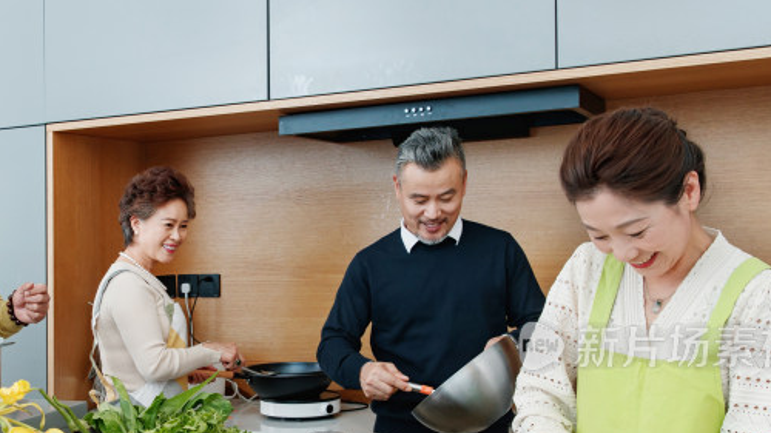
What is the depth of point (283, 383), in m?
2.865
